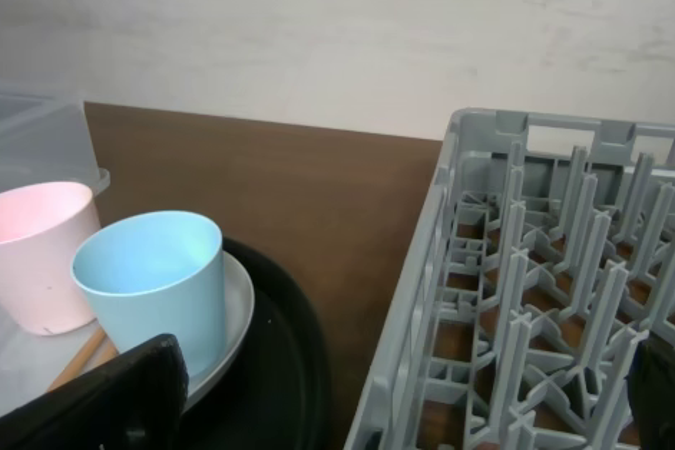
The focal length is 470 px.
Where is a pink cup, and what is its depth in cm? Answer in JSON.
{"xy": [2, 244], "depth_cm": 25.9}
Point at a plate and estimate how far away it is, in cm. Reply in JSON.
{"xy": [238, 284], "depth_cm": 33.7}
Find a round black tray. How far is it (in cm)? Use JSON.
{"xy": [262, 409], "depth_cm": 26.9}
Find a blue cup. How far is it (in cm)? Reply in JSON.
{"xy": [148, 264], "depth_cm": 28.9}
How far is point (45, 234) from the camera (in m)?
0.269
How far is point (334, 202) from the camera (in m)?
0.488
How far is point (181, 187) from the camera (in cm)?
51.2
